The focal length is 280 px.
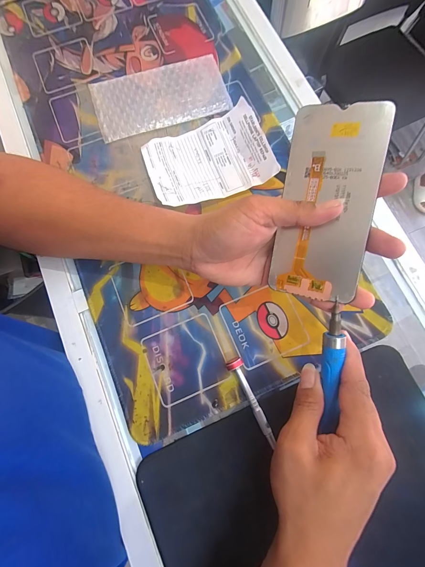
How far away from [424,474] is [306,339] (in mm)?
167

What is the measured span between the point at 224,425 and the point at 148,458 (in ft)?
0.265

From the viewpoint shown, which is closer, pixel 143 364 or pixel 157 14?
pixel 143 364

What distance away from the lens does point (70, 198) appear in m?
0.262

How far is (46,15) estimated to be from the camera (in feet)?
1.321

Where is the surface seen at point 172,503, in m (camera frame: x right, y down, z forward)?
(-0.038, 0.209, 0.264)

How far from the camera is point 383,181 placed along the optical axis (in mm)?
213

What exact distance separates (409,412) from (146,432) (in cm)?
26.6

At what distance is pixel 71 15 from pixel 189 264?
0.435m

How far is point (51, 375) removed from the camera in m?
0.247

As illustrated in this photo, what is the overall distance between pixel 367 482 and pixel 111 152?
16.38 inches

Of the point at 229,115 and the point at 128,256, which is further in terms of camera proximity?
the point at 229,115

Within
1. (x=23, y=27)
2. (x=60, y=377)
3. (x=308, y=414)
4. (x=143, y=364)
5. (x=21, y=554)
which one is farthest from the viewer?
(x=23, y=27)

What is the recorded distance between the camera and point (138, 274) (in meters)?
0.315

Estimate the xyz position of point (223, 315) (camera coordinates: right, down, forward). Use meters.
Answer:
(0.012, 0.035, 0.306)

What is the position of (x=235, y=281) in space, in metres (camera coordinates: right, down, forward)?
(0.022, -0.002, 0.265)

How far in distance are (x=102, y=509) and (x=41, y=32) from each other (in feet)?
1.933

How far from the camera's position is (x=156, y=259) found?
10.78 inches

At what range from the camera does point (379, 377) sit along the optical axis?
0.294m

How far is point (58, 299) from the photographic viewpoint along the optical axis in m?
0.310

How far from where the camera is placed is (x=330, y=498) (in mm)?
191

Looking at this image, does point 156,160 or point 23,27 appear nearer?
point 156,160

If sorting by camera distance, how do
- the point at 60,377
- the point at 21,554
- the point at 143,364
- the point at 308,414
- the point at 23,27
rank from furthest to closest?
the point at 23,27 → the point at 143,364 → the point at 60,377 → the point at 308,414 → the point at 21,554
